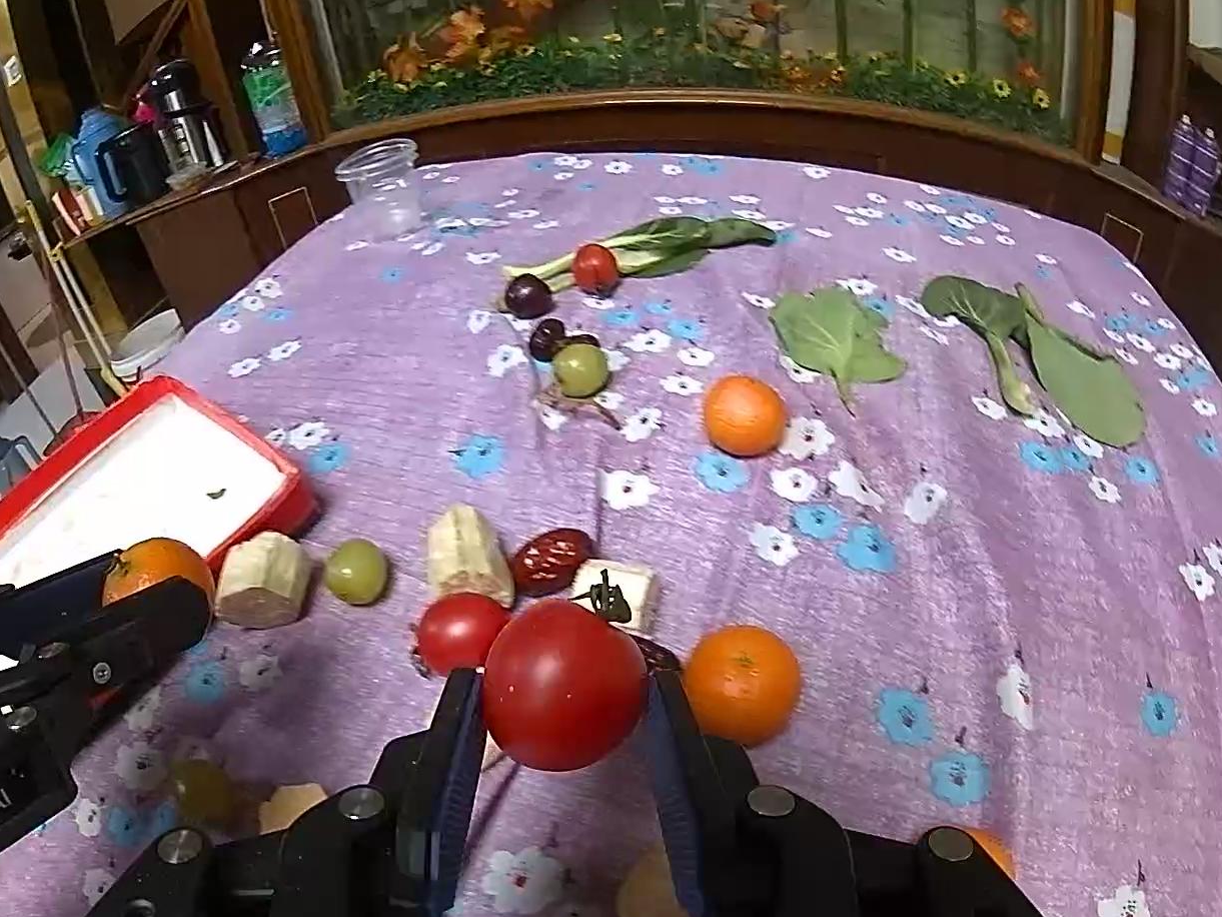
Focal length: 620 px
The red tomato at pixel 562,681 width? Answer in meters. 0.030 m
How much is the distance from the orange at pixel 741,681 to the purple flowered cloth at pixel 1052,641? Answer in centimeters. 13.9 cm
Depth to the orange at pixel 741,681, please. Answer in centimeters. 16.7 cm
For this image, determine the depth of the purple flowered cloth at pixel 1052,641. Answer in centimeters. 17.8 cm
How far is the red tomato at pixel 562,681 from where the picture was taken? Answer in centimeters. 10.5 cm
